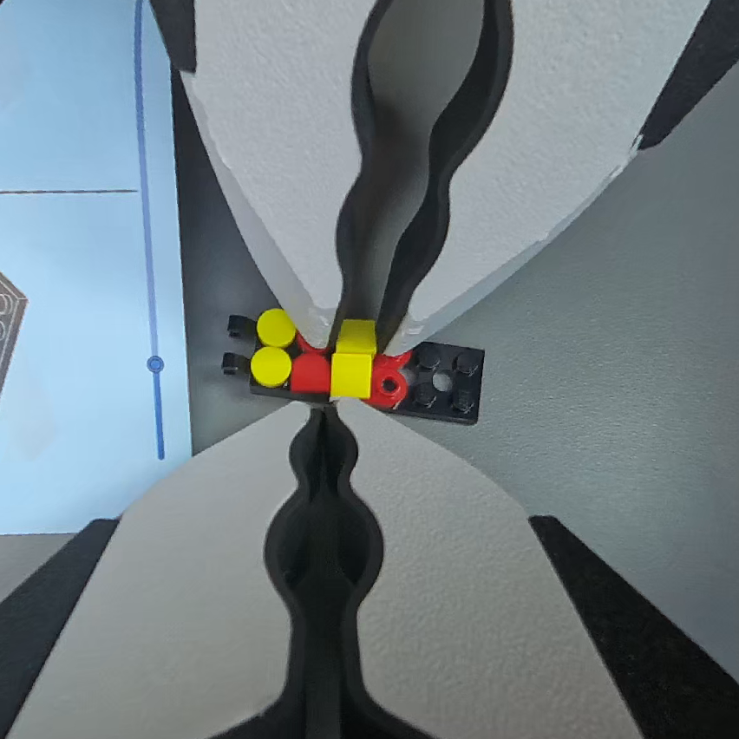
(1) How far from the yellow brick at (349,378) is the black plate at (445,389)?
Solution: 0.023 meters
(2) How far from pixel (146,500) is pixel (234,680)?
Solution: 0.034 meters
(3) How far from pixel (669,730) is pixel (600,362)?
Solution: 0.102 meters
